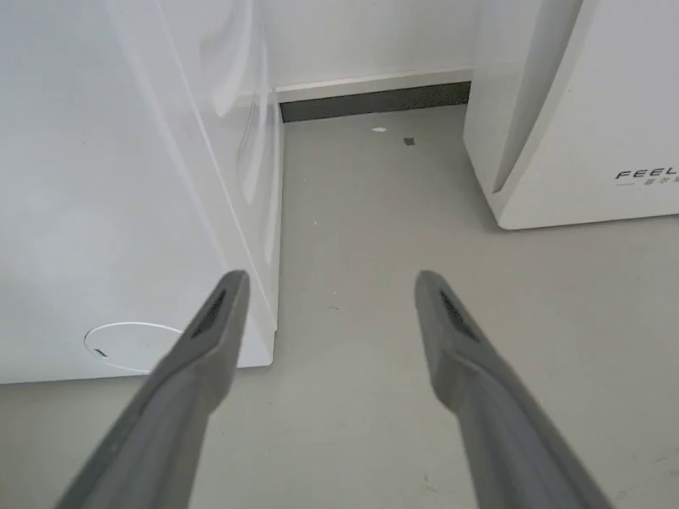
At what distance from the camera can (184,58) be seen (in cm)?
25.1

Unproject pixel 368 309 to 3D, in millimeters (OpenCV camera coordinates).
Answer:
(37, 69, 526)

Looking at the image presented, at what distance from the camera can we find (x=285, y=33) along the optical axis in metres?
0.700

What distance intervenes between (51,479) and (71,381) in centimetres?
11.0

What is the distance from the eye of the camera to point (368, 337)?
0.501 meters

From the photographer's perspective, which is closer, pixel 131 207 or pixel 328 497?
pixel 131 207

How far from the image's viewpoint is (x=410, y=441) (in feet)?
1.388

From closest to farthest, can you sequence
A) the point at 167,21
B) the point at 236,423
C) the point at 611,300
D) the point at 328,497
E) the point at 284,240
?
the point at 167,21 → the point at 328,497 → the point at 236,423 → the point at 611,300 → the point at 284,240

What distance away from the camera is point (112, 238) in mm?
277

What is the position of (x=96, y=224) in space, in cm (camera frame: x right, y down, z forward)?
(-15.9, -2.0, 26.6)

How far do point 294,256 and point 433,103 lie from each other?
437 mm

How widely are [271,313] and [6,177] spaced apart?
0.277 m

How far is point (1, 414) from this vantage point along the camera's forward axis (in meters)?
0.459

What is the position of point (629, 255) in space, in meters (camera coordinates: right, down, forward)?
(0.380, 0.001, 0.551)

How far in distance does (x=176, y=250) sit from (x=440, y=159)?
531 millimetres

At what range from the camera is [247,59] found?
0.481m

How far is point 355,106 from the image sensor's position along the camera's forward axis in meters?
0.818

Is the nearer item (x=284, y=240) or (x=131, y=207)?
(x=131, y=207)

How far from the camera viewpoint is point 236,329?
0.094 metres

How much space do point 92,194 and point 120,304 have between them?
0.124 m

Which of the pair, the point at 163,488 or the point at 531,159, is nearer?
the point at 163,488

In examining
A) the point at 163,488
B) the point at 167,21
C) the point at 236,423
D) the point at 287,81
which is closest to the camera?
the point at 163,488

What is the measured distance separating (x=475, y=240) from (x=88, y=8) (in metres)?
0.518
